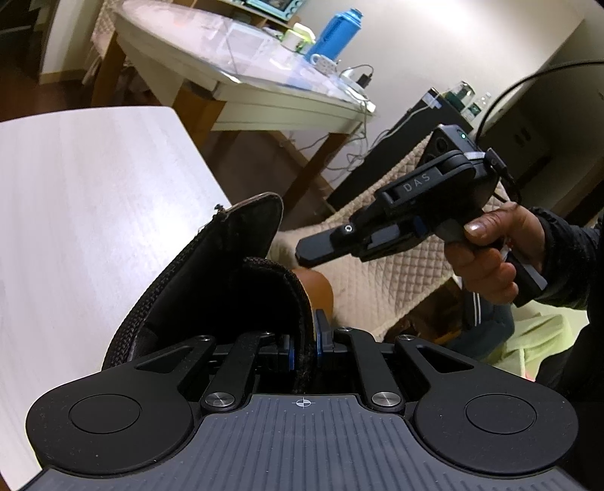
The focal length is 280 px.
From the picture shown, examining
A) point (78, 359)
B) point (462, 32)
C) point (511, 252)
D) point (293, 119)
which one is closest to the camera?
point (78, 359)

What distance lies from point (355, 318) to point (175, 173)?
22.90 inches

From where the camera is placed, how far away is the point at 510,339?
4.094ft

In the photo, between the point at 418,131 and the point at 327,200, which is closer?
the point at 418,131

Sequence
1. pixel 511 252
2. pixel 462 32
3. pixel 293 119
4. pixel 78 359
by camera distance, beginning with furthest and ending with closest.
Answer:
pixel 462 32 → pixel 293 119 → pixel 511 252 → pixel 78 359

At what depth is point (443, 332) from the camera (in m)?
1.735

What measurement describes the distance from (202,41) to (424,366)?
751mm

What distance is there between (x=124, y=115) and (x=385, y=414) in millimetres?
502

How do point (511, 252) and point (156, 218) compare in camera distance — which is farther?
point (156, 218)

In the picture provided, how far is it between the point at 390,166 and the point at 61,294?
140.0 cm

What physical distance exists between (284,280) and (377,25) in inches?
75.14

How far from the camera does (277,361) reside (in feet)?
0.298

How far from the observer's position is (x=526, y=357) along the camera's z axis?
1.144 m

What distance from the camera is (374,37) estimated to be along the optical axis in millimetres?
1365

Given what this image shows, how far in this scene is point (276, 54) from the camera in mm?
823

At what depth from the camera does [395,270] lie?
2.996ft

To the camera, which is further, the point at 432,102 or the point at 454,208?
the point at 432,102

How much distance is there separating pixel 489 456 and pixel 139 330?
4.30 inches

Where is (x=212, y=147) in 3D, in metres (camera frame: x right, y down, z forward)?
(-0.542, -0.600, 1.570)

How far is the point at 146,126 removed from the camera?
375mm

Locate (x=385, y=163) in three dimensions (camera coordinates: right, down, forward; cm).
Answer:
(41.7, -42.2, 134.2)

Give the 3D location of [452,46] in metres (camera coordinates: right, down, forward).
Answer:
(0.845, -1.138, 1.136)

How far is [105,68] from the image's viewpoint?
0.721 metres
